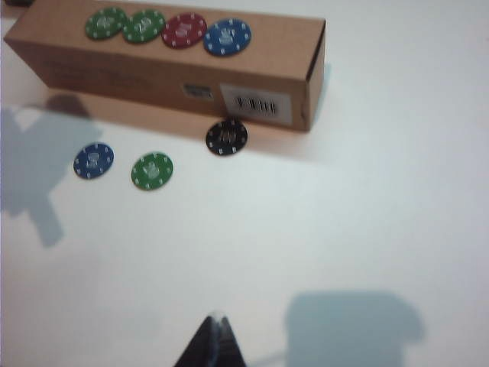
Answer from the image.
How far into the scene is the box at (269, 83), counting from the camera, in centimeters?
about 26.5 centimeters
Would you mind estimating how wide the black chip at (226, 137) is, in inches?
about 1.5 inches
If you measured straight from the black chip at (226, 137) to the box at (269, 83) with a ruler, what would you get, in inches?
about 2.8 inches
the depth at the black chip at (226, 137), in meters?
about 0.318 meters
